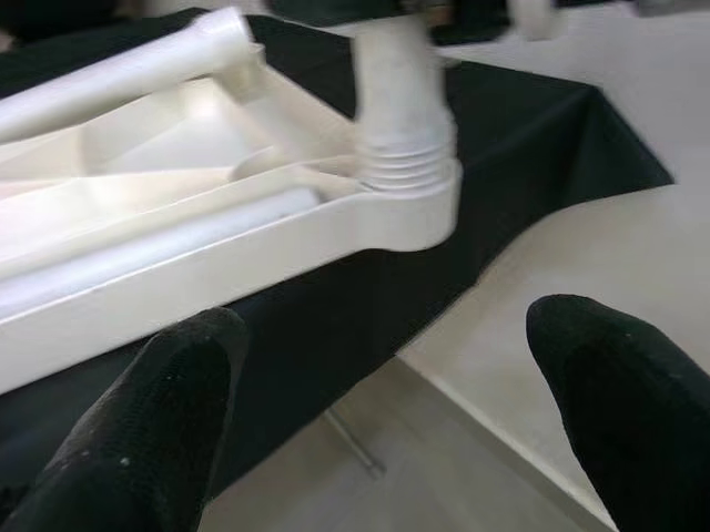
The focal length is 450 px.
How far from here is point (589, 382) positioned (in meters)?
0.078

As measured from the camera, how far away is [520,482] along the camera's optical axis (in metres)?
0.811

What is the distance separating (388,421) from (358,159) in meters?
0.742

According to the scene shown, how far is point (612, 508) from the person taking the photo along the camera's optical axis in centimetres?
7.3

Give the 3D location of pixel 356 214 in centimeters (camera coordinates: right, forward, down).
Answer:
(-0.1, 22.5, -2.6)

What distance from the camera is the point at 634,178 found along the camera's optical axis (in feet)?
1.279

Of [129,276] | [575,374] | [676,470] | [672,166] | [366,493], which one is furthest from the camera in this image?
[366,493]

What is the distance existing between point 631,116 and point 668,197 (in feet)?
0.250

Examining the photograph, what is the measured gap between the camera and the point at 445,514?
79.1cm

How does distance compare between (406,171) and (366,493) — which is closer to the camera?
(406,171)

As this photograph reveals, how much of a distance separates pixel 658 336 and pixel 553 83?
0.388 meters

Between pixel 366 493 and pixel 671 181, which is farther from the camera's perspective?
pixel 366 493

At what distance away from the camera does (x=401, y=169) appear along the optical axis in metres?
0.209

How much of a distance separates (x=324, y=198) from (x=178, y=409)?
0.177 meters

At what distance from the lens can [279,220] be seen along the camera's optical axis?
214 mm

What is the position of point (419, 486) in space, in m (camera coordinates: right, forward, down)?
(0.112, 0.812, 0.398)

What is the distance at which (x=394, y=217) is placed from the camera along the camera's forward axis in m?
0.227

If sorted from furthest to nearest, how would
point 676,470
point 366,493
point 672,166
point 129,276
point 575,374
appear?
point 366,493 > point 672,166 > point 129,276 > point 575,374 > point 676,470

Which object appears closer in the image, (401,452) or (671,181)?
(671,181)

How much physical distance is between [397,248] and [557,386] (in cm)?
15.7

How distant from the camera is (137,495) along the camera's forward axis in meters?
0.057

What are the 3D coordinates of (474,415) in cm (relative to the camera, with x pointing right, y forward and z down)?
(21.4, 82.8, 27.4)

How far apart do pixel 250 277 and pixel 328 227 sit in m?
0.046
